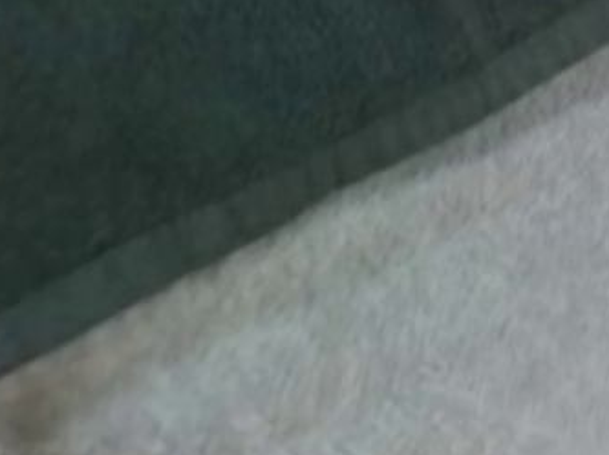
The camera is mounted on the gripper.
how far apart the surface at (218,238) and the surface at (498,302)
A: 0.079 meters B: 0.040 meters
A
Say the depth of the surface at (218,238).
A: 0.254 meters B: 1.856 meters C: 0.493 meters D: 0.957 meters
A
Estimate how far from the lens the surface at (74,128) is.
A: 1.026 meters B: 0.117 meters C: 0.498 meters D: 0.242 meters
D
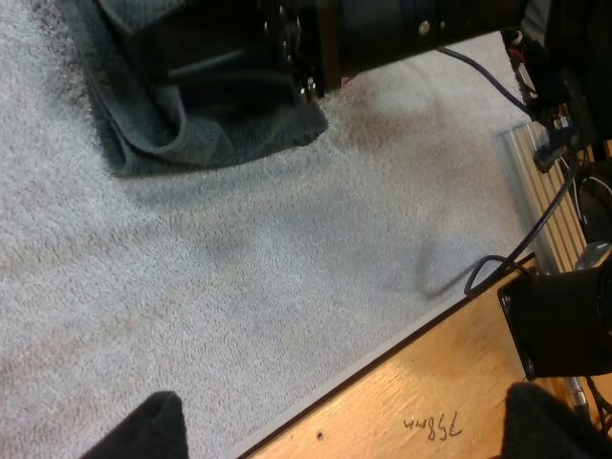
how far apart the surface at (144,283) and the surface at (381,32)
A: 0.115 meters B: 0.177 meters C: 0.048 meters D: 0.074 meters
B
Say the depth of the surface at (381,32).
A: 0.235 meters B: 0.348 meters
A
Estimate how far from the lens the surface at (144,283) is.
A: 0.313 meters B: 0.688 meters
A
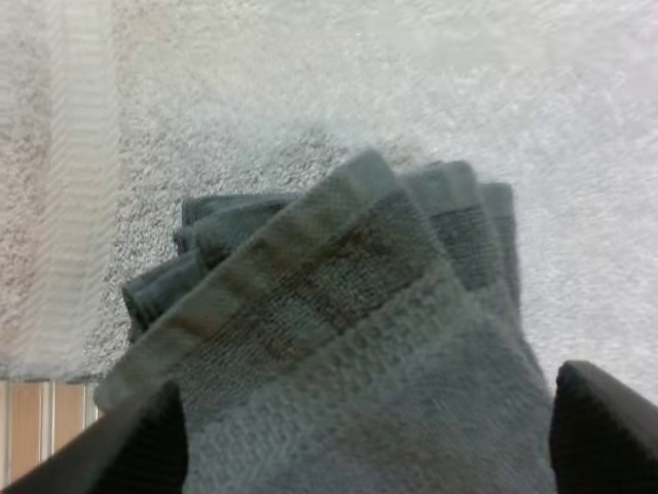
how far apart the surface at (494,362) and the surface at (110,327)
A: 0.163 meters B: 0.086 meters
A
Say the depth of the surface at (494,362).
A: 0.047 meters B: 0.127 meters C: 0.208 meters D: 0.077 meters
C
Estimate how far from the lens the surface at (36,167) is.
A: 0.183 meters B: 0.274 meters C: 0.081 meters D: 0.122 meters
B
